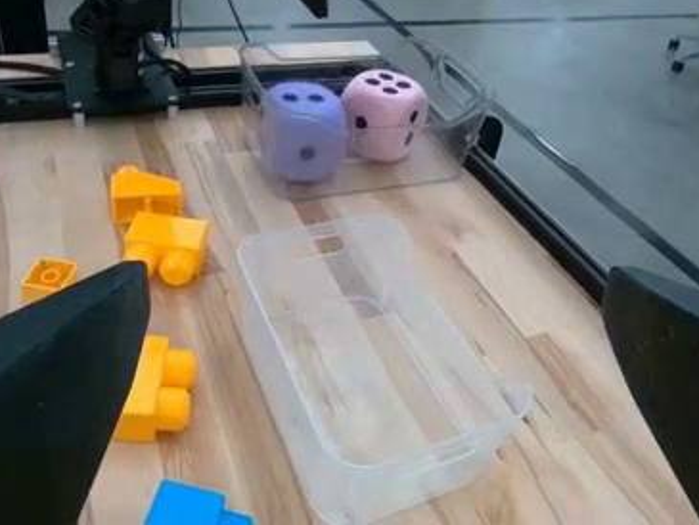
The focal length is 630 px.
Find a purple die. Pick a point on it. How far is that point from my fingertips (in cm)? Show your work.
Where the fingertips would meet: pixel (381, 290), depth ≈ 10.9 cm
Purple die: pixel (303, 125), depth ≈ 62.6 cm
Forward = object depth − fingertip depth = 62.6 − 10.9 = 51.7 cm
Right of the fingertips ≈ -2.8 cm
Down from the fingertips ≈ -7.7 cm
Total distance = √(forward² + right² + down²) = √(51.7² + (-2.8)² + (-7.7)²) = 52.3 cm
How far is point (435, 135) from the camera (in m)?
0.717
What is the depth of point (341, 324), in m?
0.515
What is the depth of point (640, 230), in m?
2.251
